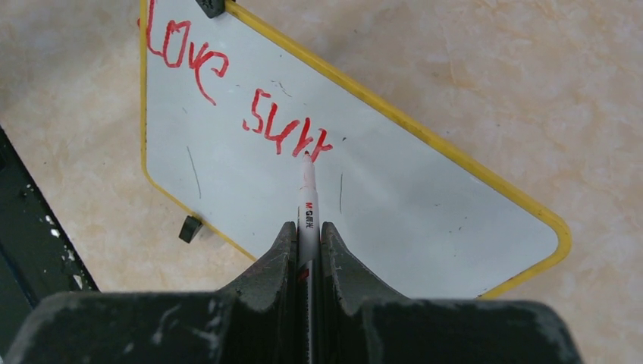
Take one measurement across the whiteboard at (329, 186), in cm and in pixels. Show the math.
Real size ≈ 29.4 cm
Opposite edges: (142, 63), (495, 295)
Size in pixels = √((495 - 142)² + (295 - 63)²) = 422 px
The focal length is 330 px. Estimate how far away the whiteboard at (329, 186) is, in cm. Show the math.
Distance = focal length · real size / size in pixels = 330 · 29.4 / 422 = 23.0 cm
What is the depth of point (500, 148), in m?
0.348
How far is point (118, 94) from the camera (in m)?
0.377
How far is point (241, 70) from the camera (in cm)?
20.7
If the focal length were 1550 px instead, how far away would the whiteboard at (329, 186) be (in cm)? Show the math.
Distance = focal length · real size / size in pixels = 1550 · 29.4 / 422 = 108.0 cm
